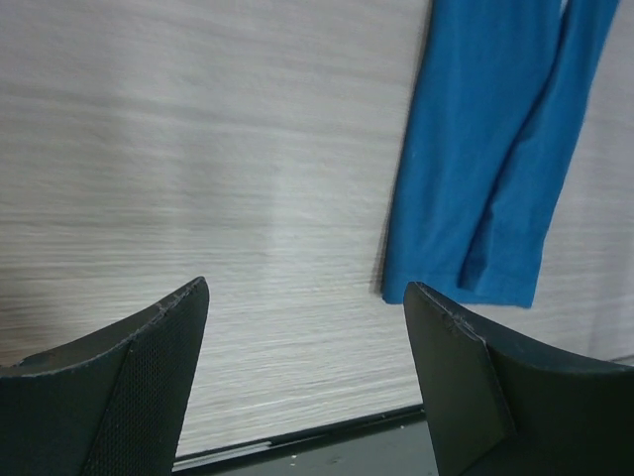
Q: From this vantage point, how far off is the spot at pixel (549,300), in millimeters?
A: 416 mm from the camera.
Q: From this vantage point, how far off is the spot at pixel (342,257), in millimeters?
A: 291 mm from the camera.
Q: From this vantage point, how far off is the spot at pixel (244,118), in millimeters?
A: 240 mm from the camera.
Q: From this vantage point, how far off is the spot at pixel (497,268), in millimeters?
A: 352 mm from the camera.
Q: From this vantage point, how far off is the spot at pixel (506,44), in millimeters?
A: 317 mm from the camera.
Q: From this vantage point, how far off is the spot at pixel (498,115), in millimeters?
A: 328 mm from the camera.
